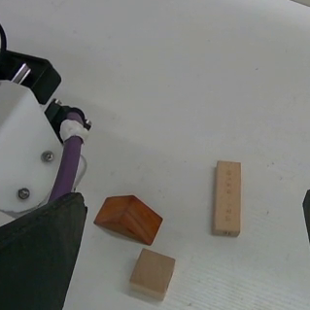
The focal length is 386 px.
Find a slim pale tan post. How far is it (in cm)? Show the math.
Location: (226, 197)
Edges: (225, 235), (229, 161)
Apparent span = √((229 - 225)² + (235 - 161)²) = 74 px
True span ≈ 7.6 cm
Depth = focal length · true span / apparent span = 386 · 7.6 / 74 = 39.6 cm
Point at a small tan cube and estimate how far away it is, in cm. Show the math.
Location: (152, 274)
Edges: (144, 294), (159, 253)
Apparent span = √((159 - 144)² + (294 - 253)²) = 44 px
True span ≈ 3.5 cm
Depth = focal length · true span / apparent span = 386 · 3.5 / 44 = 30.7 cm
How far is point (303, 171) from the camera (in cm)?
41.6
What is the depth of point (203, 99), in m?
0.455
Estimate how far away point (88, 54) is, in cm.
47.2
